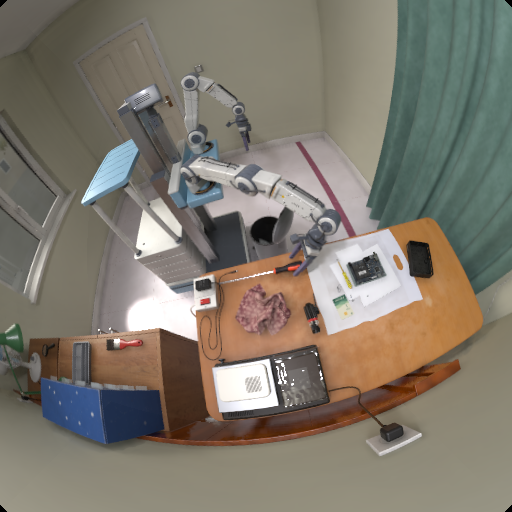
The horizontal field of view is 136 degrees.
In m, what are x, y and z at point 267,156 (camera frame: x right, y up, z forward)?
(0.142, 1.231, 2.464)

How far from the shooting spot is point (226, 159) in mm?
2596

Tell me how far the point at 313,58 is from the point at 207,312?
2.611 meters

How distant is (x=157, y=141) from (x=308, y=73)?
1.969 meters

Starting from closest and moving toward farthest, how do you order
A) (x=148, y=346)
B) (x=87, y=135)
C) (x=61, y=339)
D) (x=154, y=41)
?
(x=148, y=346) → (x=61, y=339) → (x=154, y=41) → (x=87, y=135)

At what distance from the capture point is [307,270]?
83.1 cm

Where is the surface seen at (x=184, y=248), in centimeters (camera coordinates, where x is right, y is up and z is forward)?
(-43.0, 4.5, 124.4)

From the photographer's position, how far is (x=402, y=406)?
374mm

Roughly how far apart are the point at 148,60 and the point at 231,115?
1166 mm

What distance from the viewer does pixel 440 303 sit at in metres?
0.633

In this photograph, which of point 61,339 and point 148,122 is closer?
point 148,122

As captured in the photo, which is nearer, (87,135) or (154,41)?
(154,41)

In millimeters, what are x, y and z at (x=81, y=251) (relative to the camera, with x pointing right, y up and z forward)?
(-1826, 47, 1732)

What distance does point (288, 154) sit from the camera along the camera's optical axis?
95.10 inches

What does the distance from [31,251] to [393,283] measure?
14.414ft

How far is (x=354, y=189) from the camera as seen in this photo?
195.7 centimetres

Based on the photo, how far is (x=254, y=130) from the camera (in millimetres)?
2327

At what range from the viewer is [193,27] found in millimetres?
1134

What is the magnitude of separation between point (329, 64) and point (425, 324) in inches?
95.98

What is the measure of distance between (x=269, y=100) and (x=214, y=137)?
2.624ft

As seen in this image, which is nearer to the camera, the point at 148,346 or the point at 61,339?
the point at 148,346

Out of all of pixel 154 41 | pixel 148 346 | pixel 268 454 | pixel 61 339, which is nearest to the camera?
pixel 268 454

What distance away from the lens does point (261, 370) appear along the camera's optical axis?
22.84 inches
